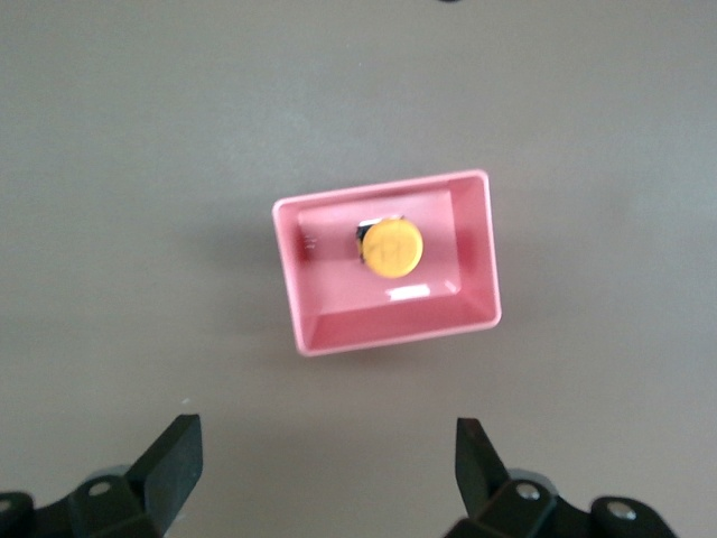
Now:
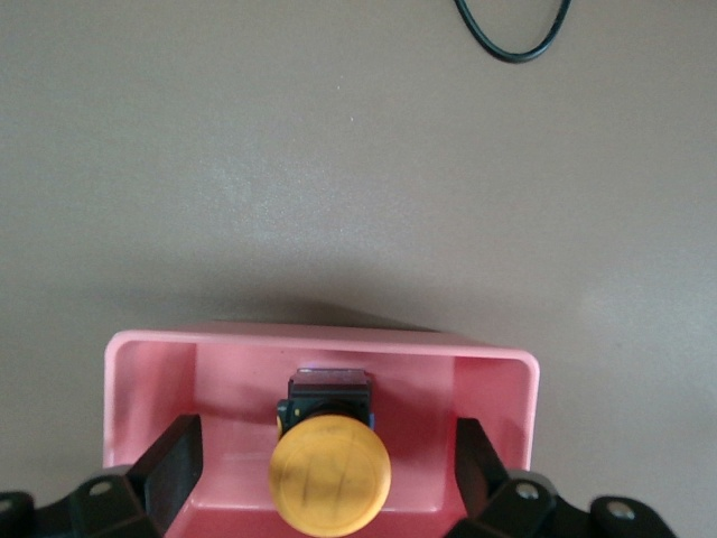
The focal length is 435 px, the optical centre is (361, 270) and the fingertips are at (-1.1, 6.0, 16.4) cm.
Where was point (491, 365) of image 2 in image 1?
[466, 193]
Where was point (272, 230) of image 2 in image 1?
[326, 144]
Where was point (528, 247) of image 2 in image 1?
[484, 120]
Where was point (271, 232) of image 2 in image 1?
[326, 146]
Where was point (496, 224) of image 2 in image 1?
[462, 110]
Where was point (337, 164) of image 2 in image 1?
[357, 94]
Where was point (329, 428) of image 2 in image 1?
[387, 223]
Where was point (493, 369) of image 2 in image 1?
[467, 194]
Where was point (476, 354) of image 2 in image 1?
[452, 177]
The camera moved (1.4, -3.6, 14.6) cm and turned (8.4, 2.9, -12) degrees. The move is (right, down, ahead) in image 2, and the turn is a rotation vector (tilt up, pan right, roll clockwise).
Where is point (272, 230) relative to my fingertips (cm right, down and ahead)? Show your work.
Same point in image 1: (326, 144)
Lens distortion: small
Corrected for the turn = (326, 144) rotated by (-8.4, -2.9, 12) degrees = (325, 203)
Parallax in x = 325 - 272 = 53 px
Pixels from centre = 325 - 361 = -36 px
Depth = (focal length * move right - pixels from centre * move ahead) / parallax = (435 * 1.4 - (-36) * 14.6) / 53 = (609 - (-525.6)) / 53 = 1134.6 / 53 = 21.4 cm
Right of the camera = (x - centre x) * depth / focal length = (272 - 361) * 21.4 / 435 = -4.4 cm
Down from the camera = (y - centre y) * depth / focal length = (230 - 270) * 21.4 / 435 = -2.0 cm
Offset = (right, down, depth) - fingertips = (-4.4, -2.0, 21.4) - (-1.1, 6.0, 16.4) = (-3.3, -8.0, 5.0) cm
Would closing now pinch that exact spot? no
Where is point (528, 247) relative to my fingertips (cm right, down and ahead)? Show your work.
Same point in image 1: (484, 120)
Lens distortion: small
Corrected for the turn = (484, 120) rotated by (-8.4, -2.9, 12) degrees = (477, 214)
Parallax in x = 477 - 528 = -51 px
Pixels from centre = 477 - 361 = 116 px
Depth = (focal length * move right - pixels from centre * move ahead) / parallax = (435 * 1.4 - 116 * 14.6) / (-51) = (609 - 1693.6) / (-51) = -1084.6 / (-51) = 21.3 cm
Right of the camera = (x - centre x) * depth / focal length = (528 - 361) * 21.3 / 435 = 8.2 cm
Down from the camera = (y - centre y) * depth / focal length = (247 - 270) * 21.3 / 435 = -1.1 cm
Offset = (right, down, depth) - fingertips = (8.2, -1.1, 21.3) - (-1.1, 6.0, 16.4) = (9.3, -7.1, 4.9) cm
Would closing now pinch that exact spot? no
